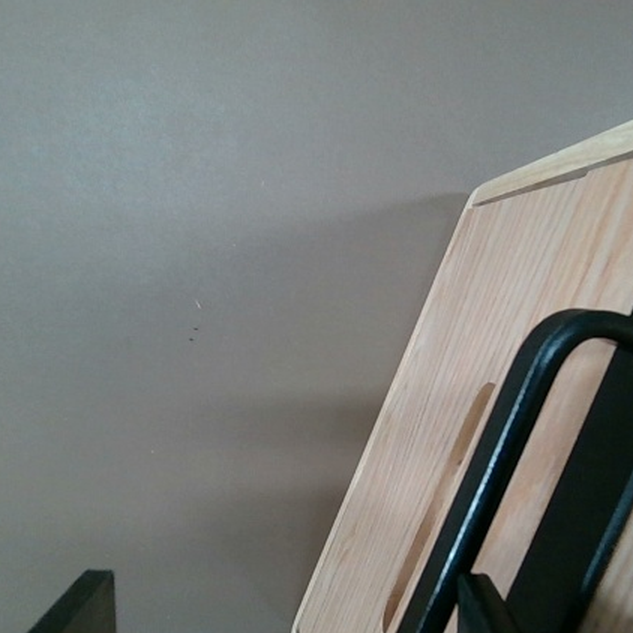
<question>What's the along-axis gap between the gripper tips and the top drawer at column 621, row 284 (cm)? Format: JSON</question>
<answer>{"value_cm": 2.0}</answer>
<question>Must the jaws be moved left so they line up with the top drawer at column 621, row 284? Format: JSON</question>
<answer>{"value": false}</answer>
